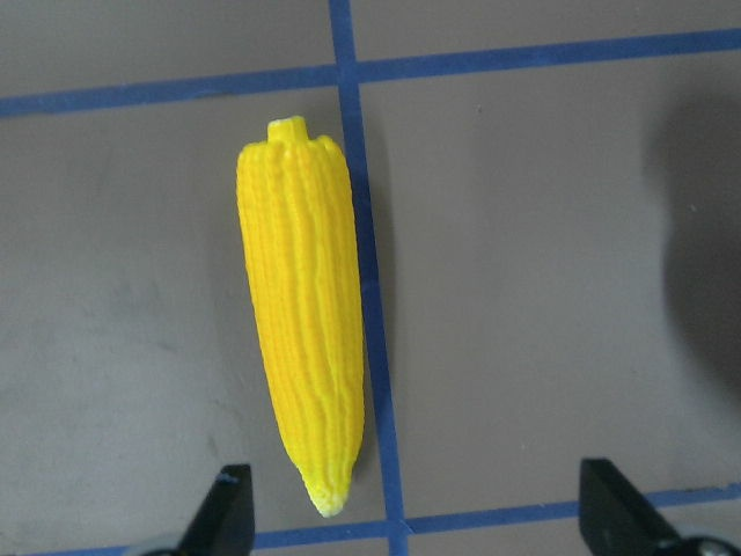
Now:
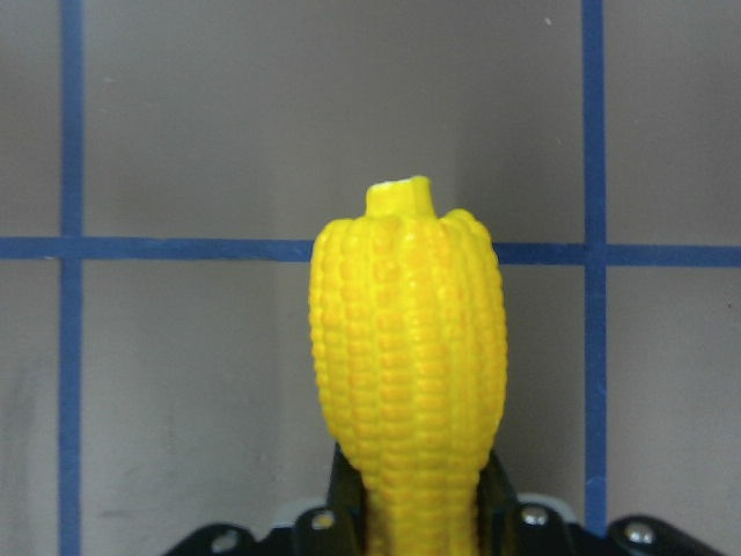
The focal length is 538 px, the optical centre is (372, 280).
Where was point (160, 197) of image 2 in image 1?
out of view
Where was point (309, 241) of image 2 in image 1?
[76, 90]
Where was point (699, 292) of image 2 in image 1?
[450, 100]
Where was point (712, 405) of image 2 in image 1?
[471, 206]
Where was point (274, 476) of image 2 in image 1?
[87, 308]
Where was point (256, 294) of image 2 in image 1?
[38, 147]
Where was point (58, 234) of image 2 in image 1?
out of view
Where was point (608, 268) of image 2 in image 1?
[360, 85]
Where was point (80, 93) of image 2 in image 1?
out of view
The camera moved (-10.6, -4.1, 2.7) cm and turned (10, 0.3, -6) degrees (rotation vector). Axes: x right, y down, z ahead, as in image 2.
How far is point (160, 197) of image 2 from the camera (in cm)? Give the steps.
In image 1: out of view, so can't triangulate
Estimated depth ≈ 23.9 cm
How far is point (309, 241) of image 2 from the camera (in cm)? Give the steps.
In image 1: (76, 90)
Lens distortion: small
With the camera's turn undone = (76, 90) rotated by (-10, -0.3, 6) degrees = (103, 162)
Disparity in x = 103 − 309 = -206 px
Pixels from centre = 103 − 372 = -269 px
Depth = (focal length × move right − pixels from centre × move ahead) ÷ disparity = (538 × (-10.6) − (-269) × 2.7) ÷ (-206) = (-5702.8 − (-726.3)) ÷ (-206) = -4976.5 ÷ (-206) = 24.2 cm
